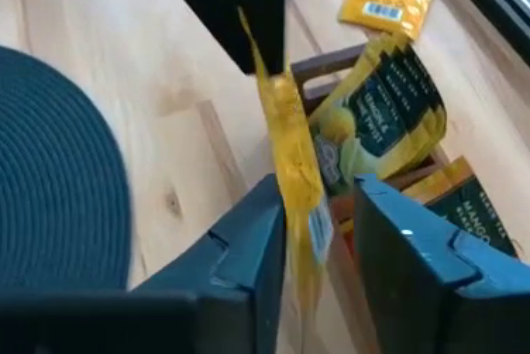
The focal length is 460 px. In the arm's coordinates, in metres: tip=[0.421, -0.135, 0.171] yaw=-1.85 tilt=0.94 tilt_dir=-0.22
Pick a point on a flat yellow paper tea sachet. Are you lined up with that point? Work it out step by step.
Flat yellow paper tea sachet: at (295, 158)
Where the gripper would land if lowered vertically: (327, 198)
Gap right in the picture ~ -0.007 m
Gap up in the picture ~ 0.007 m
Picture right, in the arm's axes = (cos(yaw), sin(yaw)) = (cos(-1.85), sin(-1.85)) = (-0.276, -0.961)
Picture up, in the arm's axes = (-sin(yaw), cos(yaw)) = (0.961, -0.276)
Move = gap right * picture right + gap up * picture up = -0.007 * (-0.276, -0.961) + 0.007 * (0.961, -0.276) = (0.009, 0.005) m
Goal = tip + move = (0.421, -0.135) + (0.009, 0.005) = (0.430, -0.130) m
Distance to move = sqrt(0.009**2 + 0.005**2) = 0.010 m
Lined up (within 0.02 m)? 0.010 < 0.02, so yes
